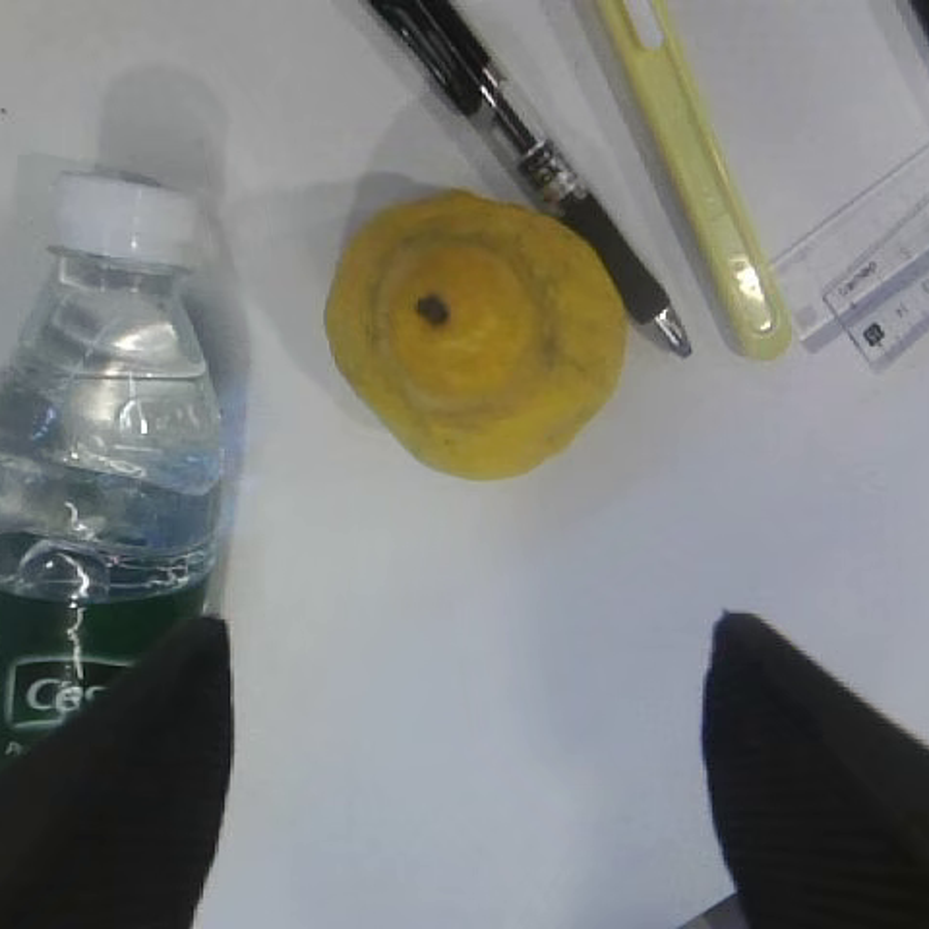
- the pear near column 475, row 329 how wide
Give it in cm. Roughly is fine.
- Approximately 6cm.
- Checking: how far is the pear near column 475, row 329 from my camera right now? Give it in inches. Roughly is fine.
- 7in from the camera.
